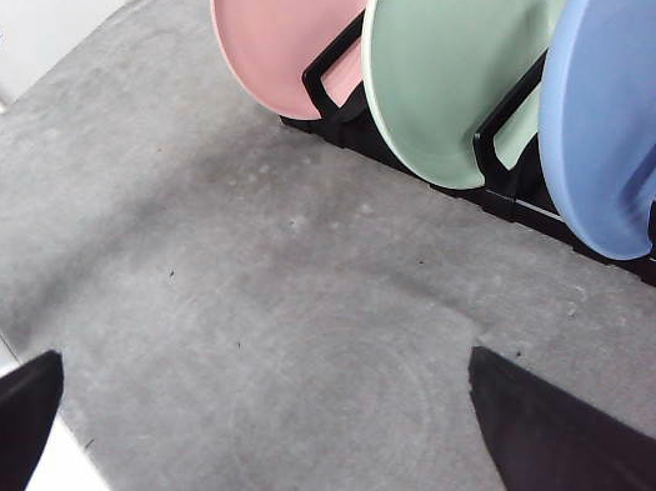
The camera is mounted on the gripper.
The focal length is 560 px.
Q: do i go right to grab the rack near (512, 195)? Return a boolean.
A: True
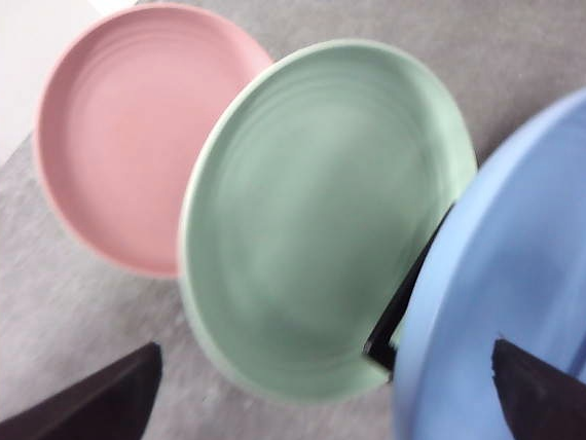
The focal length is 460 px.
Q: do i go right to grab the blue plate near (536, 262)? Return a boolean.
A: True
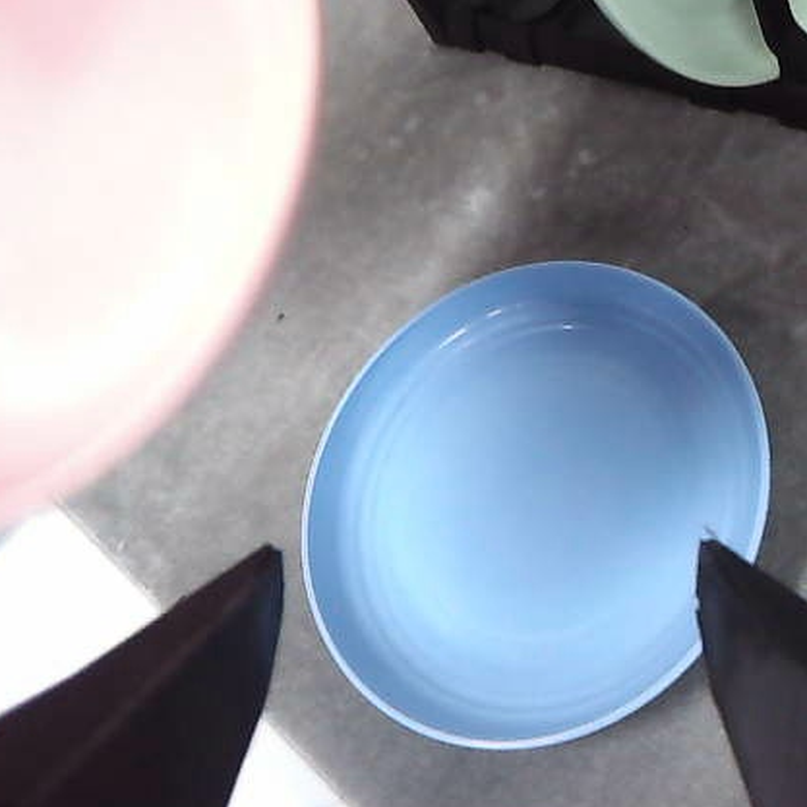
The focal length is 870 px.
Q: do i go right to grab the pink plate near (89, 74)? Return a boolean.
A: False
